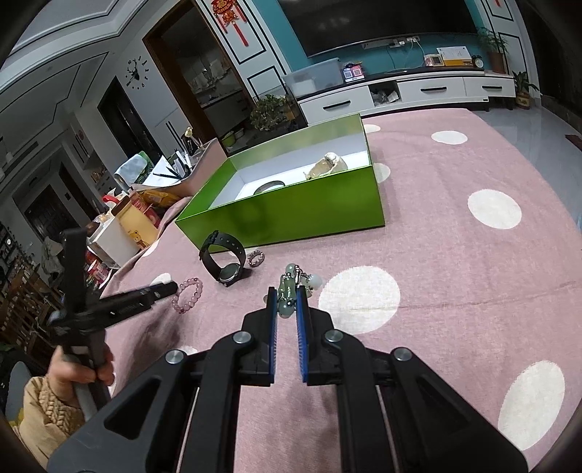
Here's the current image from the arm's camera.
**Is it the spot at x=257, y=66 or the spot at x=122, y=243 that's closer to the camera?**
the spot at x=122, y=243

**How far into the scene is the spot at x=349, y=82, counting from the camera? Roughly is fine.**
approximately 1.4 m

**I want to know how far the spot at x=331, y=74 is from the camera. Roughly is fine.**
approximately 1.4 m

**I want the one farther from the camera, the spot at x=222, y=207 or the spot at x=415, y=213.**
the spot at x=222, y=207

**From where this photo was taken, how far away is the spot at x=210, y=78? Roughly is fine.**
approximately 3.3 m

